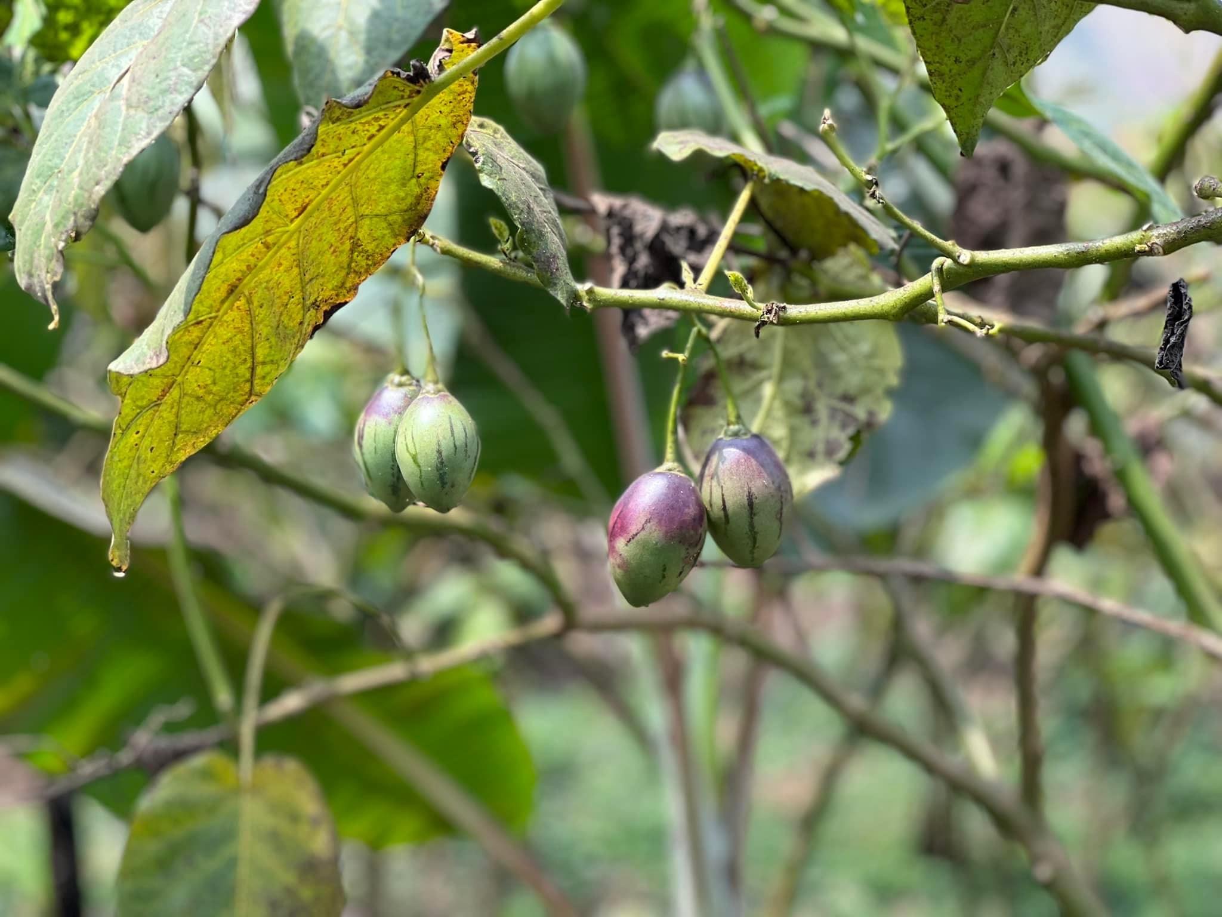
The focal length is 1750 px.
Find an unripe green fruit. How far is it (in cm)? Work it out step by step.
Pixel: (384, 442)
Edge pixels: (382, 500), (389, 375)
Apparent size = sqrt((389 - 382)^2 + (500 - 375)^2) = 125 px
Real size ≈ 4.3 cm
Distance from the camera = focal length * real size / apparent size = 1750 * 4.3 / 125 = 60.2 cm
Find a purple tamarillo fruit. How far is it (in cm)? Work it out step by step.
Pixel: (655, 535)
Edge pixels: (635, 605), (675, 465)
Apparent size = sqrt((675 - 635)^2 + (605 - 465)^2) = 146 px
Real size ≈ 4.8 cm
Distance from the camera = focal length * real size / apparent size = 1750 * 4.8 / 146 = 57.5 cm
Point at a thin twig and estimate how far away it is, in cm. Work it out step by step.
Pixel: (196, 609)
Edge pixels: (166, 479), (225, 719)
Apparent size = sqrt((225 - 166)^2 + (719 - 479)^2) = 247 px
Real size ≈ 12.4 cm
Distance from the camera = focal length * real size / apparent size = 1750 * 12.4 / 247 = 87.9 cm
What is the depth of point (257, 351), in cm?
55.5
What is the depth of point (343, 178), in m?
0.547
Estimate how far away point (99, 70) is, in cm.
55.2
